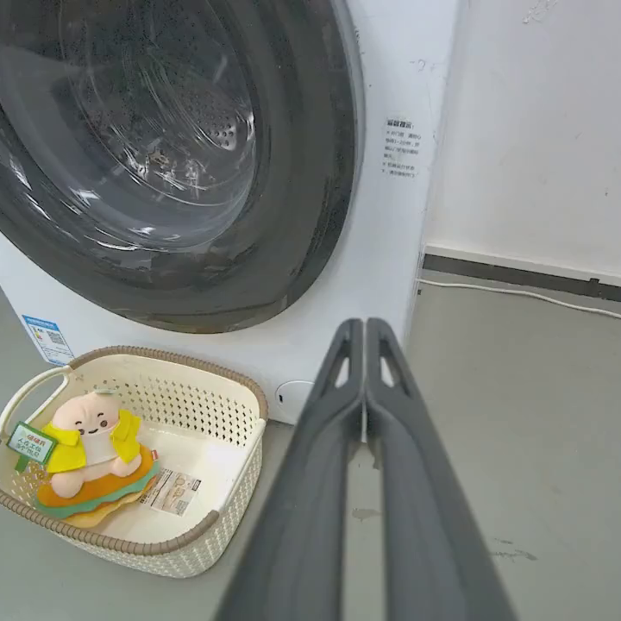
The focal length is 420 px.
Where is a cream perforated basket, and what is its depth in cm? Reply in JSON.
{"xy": [197, 402], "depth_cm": 61.9}
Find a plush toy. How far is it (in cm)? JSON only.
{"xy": [101, 467], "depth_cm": 51.9}
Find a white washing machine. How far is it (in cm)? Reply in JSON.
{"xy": [181, 143], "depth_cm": 48.1}
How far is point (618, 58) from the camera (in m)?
0.694
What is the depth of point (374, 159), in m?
0.364
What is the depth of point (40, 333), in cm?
66.8
